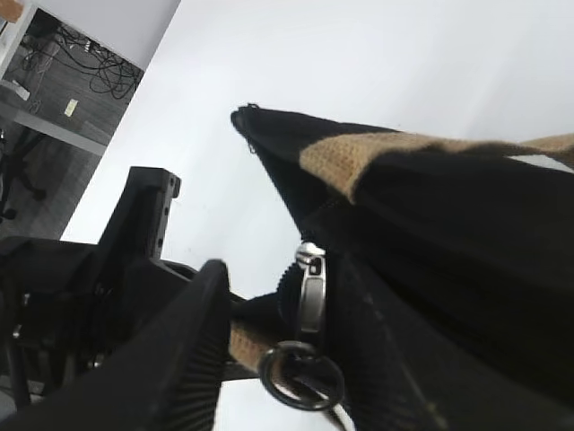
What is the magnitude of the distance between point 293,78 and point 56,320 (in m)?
0.303

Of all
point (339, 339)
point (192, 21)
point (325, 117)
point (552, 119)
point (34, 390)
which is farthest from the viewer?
point (192, 21)

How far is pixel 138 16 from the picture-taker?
25.53 inches

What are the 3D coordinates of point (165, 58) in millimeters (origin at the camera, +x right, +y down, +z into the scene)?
(-158, -179, 565)

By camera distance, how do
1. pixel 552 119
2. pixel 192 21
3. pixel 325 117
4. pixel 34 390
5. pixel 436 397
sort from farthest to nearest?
pixel 192 21, pixel 325 117, pixel 552 119, pixel 34 390, pixel 436 397

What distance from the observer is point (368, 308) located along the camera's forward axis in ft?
0.302

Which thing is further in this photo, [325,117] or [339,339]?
[325,117]

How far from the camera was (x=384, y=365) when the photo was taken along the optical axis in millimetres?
79

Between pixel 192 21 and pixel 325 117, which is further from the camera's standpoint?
pixel 192 21

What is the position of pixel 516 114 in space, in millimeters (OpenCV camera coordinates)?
(135, -50, 265)

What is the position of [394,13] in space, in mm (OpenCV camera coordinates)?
(82, -145, 345)

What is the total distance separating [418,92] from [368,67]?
0.054 meters

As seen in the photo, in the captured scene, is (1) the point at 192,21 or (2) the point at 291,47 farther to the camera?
(1) the point at 192,21

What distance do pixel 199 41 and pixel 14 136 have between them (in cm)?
298.5

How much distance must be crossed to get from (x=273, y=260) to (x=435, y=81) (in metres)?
0.182

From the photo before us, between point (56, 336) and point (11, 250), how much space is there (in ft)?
0.134

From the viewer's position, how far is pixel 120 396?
6.1cm

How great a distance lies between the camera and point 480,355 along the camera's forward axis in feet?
0.336

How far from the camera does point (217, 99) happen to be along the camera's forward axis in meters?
0.467

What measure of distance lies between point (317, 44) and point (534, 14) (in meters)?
0.175

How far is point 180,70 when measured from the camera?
533 millimetres

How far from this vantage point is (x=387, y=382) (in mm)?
77

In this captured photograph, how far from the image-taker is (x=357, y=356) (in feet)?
0.324
